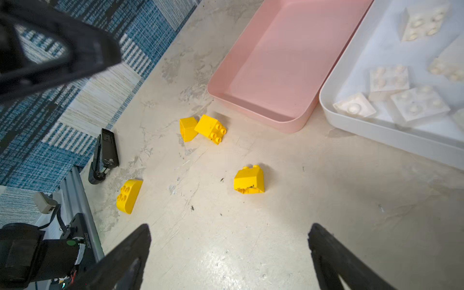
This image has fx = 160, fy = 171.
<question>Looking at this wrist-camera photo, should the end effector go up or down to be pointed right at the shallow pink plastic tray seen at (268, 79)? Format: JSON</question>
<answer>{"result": "up"}</answer>
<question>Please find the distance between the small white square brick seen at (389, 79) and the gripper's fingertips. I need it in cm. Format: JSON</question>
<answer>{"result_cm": 23.2}</answer>
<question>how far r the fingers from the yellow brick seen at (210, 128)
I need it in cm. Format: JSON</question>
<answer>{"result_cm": 19.0}</answer>
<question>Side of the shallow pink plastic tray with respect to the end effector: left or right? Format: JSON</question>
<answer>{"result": "right"}</answer>
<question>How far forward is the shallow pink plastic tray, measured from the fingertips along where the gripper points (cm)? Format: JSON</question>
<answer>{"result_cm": 24.4}</answer>
